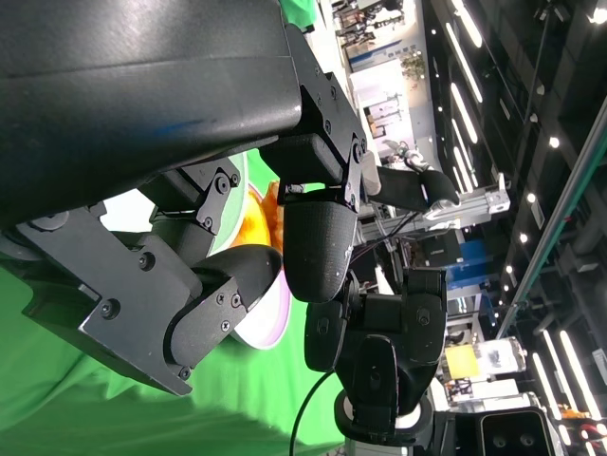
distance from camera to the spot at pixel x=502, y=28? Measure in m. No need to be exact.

Maybe 4.4 meters.

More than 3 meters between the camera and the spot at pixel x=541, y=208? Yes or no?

Yes.

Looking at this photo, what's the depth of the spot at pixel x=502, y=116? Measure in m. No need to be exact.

About 5.2 meters from the camera.

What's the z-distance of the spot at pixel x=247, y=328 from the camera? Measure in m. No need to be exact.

Around 0.4 meters.

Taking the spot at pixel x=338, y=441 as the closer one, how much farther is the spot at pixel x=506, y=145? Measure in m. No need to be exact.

Approximately 4.7 meters.

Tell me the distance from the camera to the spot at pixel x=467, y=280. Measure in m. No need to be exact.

About 5.6 meters.

